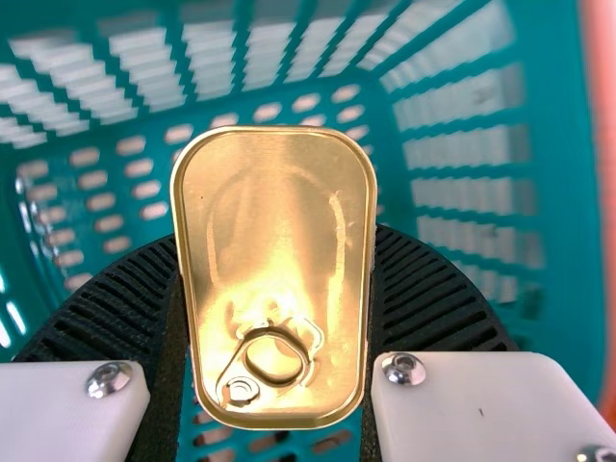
Given the teal basket and the can, return the one farther from the camera.
The teal basket.
Planning a pinch grasp on the can: how wide is it?
Approximately 5.4cm.
Q: distance between the can at (274, 202) and the teal basket at (460, 95)?
Approximately 20.3cm.
How long is the can, as best you can tell?
Approximately 9.2cm.
